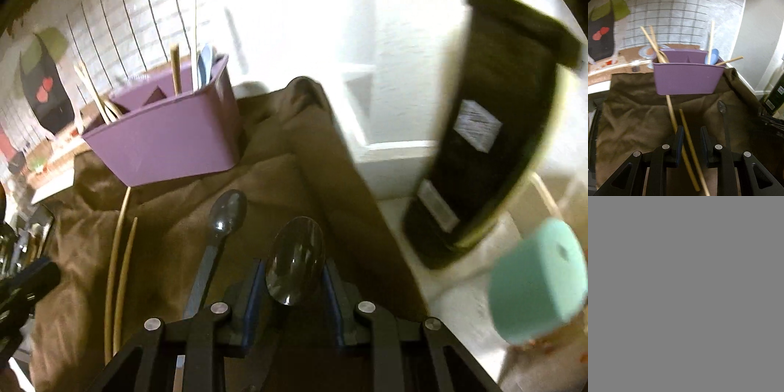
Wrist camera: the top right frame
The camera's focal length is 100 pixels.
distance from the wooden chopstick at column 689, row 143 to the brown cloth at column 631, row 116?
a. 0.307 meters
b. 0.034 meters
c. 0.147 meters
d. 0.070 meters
c.
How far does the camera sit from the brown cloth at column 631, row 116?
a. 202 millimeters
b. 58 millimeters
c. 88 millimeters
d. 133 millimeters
a.
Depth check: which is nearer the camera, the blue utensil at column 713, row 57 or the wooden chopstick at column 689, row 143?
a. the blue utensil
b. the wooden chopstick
b.
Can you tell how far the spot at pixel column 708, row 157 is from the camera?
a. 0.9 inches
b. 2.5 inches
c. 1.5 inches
b.
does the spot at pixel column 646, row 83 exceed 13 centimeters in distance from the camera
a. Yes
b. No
a.
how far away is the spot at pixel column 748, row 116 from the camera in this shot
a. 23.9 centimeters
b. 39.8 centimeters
a.
